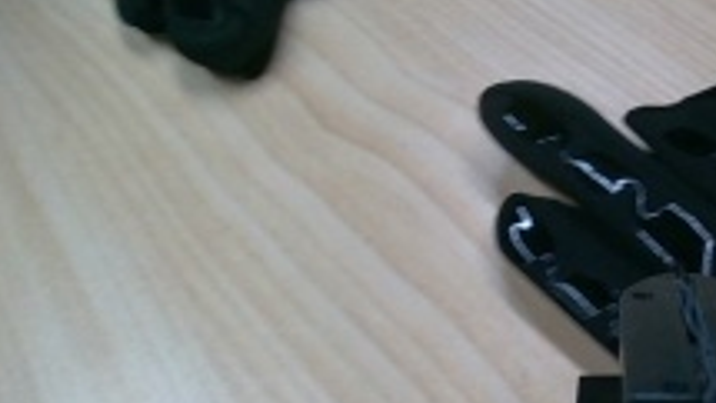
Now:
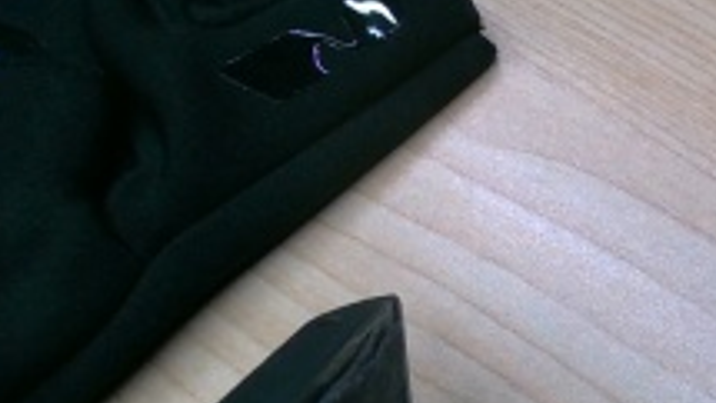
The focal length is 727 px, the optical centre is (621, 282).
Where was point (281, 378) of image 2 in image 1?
on the gripper
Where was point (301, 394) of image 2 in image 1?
on the gripper
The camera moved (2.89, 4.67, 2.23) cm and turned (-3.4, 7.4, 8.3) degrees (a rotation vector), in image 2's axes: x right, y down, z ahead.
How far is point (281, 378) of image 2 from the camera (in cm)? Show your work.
Same point in image 1: it moves with the camera, so can't triangulate
Estimated depth ≈ 6.8 cm
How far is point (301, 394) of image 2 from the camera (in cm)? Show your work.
Same point in image 1: it moves with the camera, so can't triangulate
Estimated depth ≈ 6.4 cm
